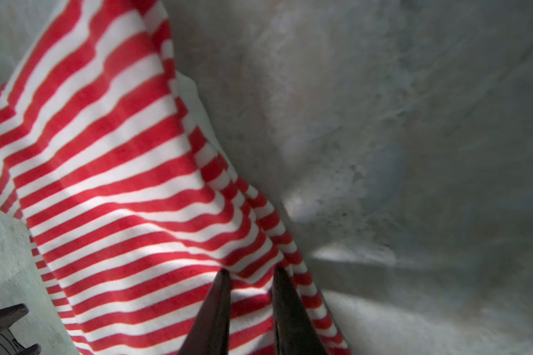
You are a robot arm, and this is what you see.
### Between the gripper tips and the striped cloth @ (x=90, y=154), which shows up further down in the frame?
the gripper tips

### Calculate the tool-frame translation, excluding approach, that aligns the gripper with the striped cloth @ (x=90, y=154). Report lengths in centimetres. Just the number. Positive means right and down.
[-6.2, -4.3]

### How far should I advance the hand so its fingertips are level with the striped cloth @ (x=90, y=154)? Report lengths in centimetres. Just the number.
2.1

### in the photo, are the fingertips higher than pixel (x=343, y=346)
yes

